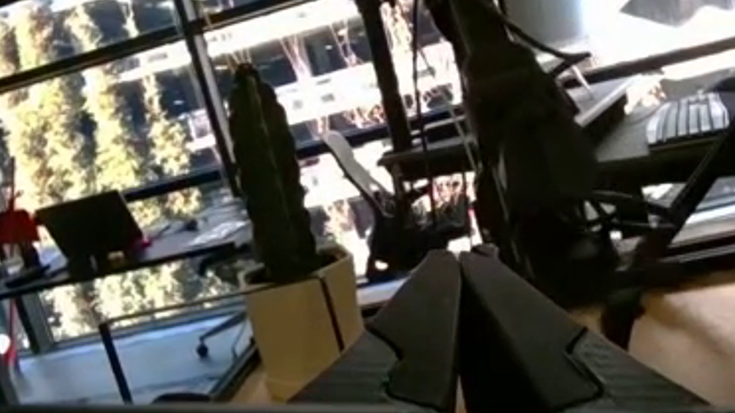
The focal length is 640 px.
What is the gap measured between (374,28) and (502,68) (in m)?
0.909

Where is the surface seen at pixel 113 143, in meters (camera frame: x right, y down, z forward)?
(-1.393, -0.354, 3.571)

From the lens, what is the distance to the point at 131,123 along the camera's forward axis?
3.536 m

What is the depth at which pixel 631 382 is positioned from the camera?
0.061 meters

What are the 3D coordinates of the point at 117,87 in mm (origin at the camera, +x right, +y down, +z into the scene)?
(-1354, -649, 3504)

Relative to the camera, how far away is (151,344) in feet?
11.719

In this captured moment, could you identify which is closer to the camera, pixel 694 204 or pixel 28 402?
pixel 694 204

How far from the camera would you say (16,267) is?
8.499 ft

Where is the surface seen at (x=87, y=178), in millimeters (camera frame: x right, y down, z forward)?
(-1553, -160, 3633)

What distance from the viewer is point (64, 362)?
374.3 cm

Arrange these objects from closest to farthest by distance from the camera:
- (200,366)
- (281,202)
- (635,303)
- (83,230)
(635,303), (281,202), (83,230), (200,366)

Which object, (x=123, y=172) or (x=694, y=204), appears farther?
(x=123, y=172)

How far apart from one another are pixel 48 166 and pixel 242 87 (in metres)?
3.405

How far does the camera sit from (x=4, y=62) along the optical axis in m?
3.556

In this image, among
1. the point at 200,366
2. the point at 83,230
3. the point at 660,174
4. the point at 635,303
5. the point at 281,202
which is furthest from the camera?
the point at 200,366

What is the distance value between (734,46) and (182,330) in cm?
324.2

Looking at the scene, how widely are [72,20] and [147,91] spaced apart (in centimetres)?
55.4

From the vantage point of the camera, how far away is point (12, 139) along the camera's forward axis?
11.938 feet

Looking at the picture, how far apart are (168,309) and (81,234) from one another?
1.277 meters

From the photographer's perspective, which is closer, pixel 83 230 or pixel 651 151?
pixel 651 151

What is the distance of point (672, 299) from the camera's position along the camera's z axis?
0.714m

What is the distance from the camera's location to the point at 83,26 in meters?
3.456

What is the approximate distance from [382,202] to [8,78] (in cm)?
225.5
